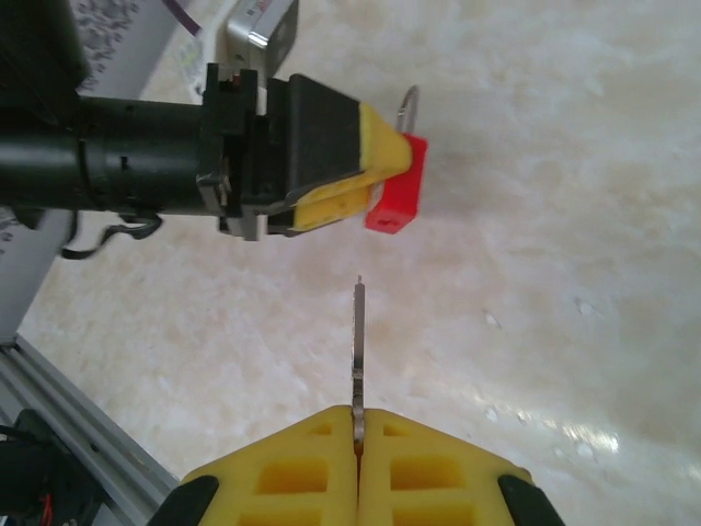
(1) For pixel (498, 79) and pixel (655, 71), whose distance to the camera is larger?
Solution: pixel (498, 79)
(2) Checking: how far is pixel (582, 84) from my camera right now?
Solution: ~282 millimeters
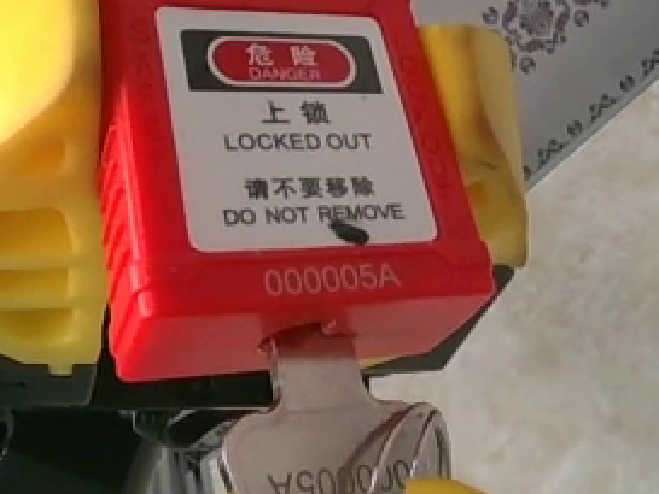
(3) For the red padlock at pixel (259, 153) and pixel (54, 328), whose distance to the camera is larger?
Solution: pixel (54, 328)
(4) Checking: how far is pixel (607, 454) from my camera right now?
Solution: ~533 millimeters
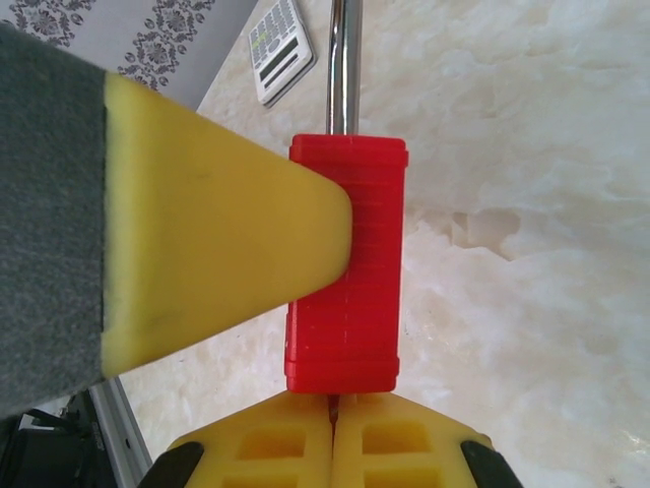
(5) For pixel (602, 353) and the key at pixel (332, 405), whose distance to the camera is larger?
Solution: pixel (602, 353)
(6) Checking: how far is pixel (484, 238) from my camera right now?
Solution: ~216 millimeters
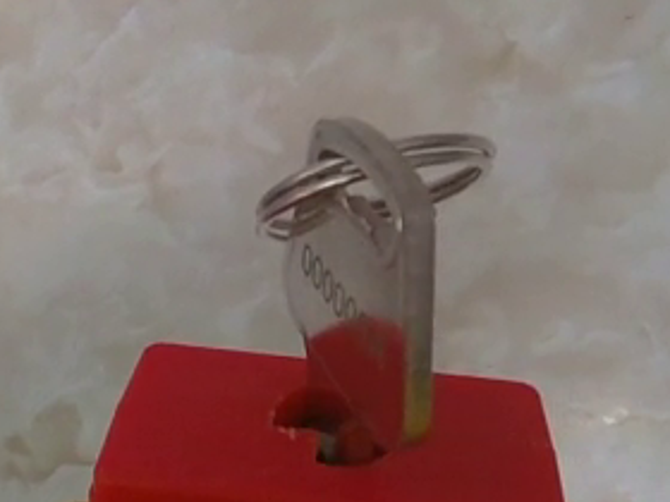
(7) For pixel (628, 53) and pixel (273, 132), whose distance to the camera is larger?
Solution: pixel (273, 132)
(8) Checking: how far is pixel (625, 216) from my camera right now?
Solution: ~277 millimeters
